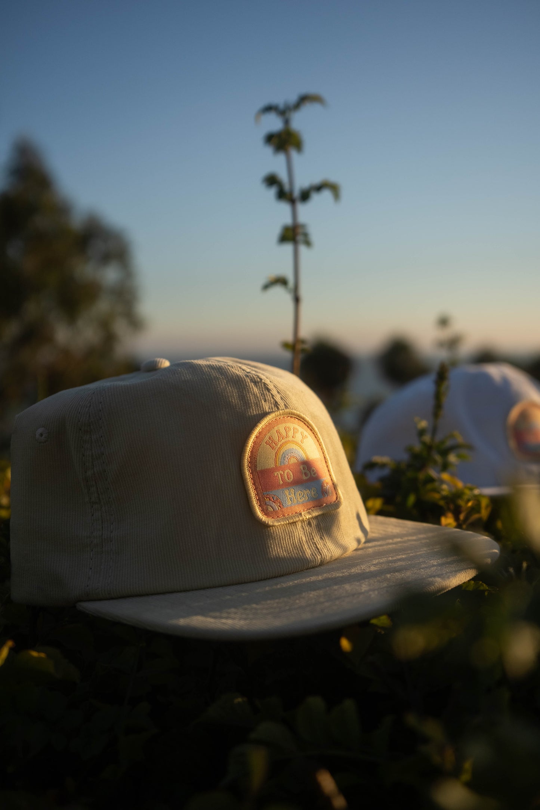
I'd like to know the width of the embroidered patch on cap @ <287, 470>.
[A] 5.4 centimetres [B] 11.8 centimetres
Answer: A
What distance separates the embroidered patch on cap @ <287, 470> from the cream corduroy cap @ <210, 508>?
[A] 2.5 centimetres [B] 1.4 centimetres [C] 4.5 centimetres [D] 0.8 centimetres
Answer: C
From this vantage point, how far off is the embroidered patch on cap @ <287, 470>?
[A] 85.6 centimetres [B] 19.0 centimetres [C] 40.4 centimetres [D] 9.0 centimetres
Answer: C
